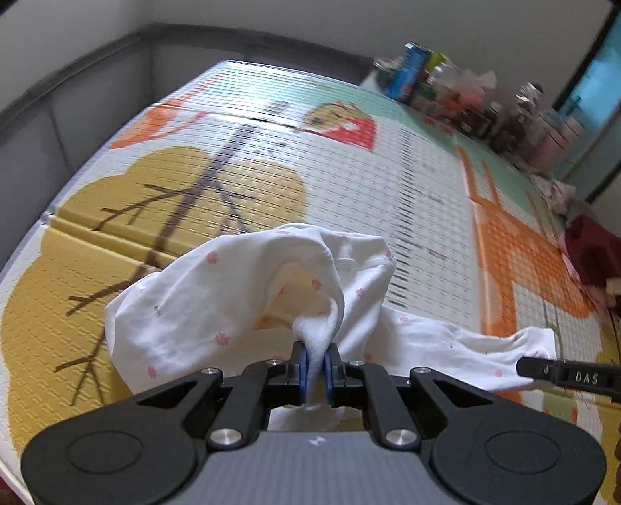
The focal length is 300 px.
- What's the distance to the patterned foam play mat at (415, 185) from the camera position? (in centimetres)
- Depth: 41.6 centimetres.
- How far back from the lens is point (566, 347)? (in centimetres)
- 31.6 centimetres, roughly.
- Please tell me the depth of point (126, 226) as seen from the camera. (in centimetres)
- Maybe 29.0 centimetres.
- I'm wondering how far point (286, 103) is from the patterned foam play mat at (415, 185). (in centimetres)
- It's about 28.9 centimetres.
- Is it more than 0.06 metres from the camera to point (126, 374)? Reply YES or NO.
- YES.
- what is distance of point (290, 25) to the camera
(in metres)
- It's roughly 1.113 metres from the lens.
